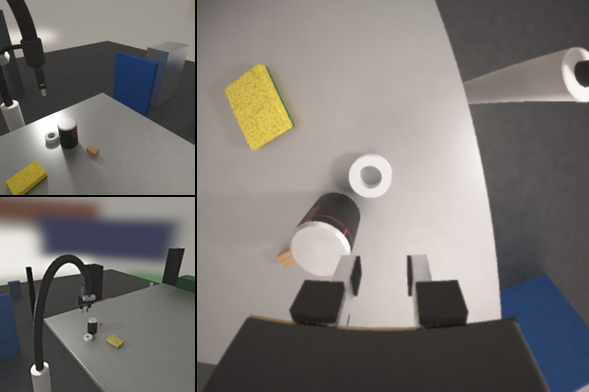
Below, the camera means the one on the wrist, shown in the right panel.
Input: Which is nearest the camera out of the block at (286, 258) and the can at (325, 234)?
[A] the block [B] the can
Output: B
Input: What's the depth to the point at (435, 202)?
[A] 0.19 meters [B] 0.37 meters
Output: B
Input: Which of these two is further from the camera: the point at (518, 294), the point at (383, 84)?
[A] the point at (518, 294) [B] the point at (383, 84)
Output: A
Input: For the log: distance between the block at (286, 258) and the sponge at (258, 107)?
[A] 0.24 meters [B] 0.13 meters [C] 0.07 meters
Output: A
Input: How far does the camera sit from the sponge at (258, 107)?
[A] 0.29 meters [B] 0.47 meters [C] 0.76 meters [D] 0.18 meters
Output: A
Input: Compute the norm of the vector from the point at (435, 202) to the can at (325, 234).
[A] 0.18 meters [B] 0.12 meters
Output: A
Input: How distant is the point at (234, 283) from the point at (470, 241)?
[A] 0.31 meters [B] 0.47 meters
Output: B
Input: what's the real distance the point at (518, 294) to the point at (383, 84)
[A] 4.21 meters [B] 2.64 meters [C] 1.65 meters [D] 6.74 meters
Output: C
